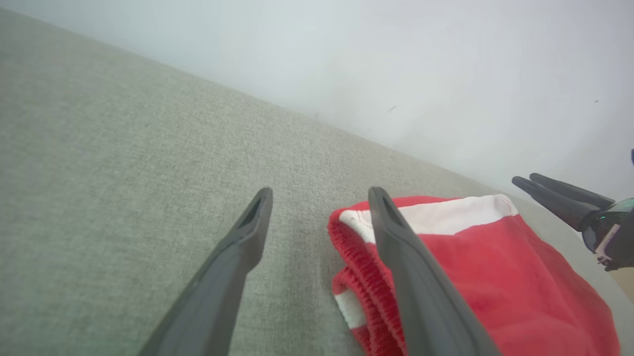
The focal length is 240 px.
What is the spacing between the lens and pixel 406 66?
393 mm

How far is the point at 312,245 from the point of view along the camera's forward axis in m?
0.151

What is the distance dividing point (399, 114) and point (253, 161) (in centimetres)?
34.9

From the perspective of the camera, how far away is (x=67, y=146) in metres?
0.122

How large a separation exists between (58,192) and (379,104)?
0.423 metres

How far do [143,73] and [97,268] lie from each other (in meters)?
0.174

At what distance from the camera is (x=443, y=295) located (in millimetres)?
59

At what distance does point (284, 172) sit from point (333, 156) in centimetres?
7.5

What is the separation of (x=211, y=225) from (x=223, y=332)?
0.247ft

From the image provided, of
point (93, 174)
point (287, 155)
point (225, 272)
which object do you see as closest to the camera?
point (225, 272)

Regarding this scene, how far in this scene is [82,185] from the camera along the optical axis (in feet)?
0.369

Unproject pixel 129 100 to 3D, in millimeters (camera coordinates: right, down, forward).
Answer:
(-130, -54, 167)

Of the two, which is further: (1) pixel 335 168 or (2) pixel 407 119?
(2) pixel 407 119

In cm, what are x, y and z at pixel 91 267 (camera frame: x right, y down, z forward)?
(-9.1, 3.6, 9.3)

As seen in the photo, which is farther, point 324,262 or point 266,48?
point 266,48

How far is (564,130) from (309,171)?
0.620 meters

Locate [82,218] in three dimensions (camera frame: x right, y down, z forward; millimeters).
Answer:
(-104, 18, 103)

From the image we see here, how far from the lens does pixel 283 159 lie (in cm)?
20.0

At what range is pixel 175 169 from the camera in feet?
0.471

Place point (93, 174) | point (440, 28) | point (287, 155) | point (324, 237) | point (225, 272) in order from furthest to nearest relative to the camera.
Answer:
1. point (440, 28)
2. point (287, 155)
3. point (324, 237)
4. point (93, 174)
5. point (225, 272)

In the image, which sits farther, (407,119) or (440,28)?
(407,119)

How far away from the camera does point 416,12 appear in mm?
343

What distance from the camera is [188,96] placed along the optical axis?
0.204 metres
